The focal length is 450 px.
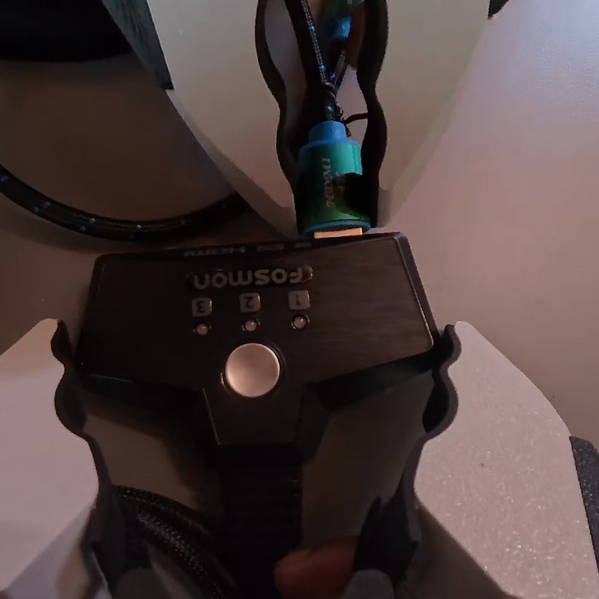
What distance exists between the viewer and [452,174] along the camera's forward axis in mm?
158

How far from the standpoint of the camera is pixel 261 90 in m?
0.107

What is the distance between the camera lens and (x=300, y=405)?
115 mm

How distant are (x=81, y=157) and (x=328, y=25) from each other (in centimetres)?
9.4

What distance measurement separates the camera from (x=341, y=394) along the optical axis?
0.123m

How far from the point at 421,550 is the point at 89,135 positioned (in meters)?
0.155

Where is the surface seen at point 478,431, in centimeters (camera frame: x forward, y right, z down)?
(8.7, 3.4, 2.6)

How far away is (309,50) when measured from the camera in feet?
0.493

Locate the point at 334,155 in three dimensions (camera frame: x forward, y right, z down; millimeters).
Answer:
(137, 10, -41)

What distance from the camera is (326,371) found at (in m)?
0.117

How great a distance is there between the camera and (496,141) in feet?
0.533

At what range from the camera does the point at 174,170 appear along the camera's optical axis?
0.495 feet

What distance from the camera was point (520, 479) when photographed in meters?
0.077

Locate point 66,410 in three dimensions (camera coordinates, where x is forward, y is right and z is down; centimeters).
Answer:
(8.7, -4.9, 2.3)
